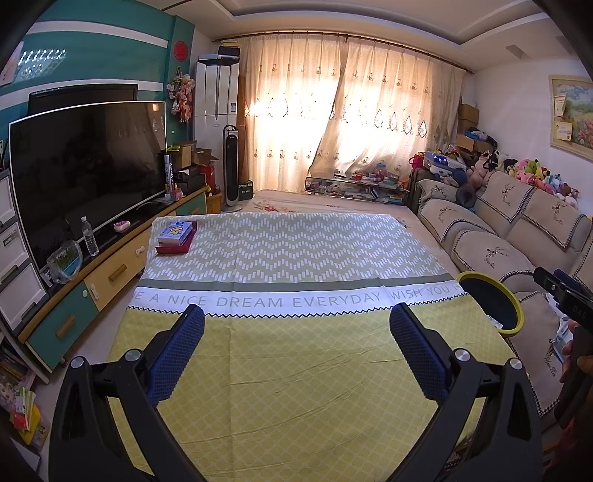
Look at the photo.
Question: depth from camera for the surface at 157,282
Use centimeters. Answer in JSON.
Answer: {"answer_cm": 32.6}

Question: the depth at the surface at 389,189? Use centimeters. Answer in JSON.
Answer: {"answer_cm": 250.4}

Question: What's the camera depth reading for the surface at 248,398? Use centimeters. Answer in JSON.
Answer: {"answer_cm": 18.7}

